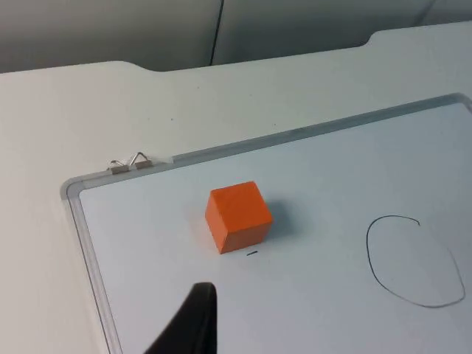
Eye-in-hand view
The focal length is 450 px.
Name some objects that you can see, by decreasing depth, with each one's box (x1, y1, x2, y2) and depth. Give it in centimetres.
- whiteboard: [80, 103, 472, 354]; 51.3 cm
- orange cube: [205, 181, 272, 254]; 44.4 cm

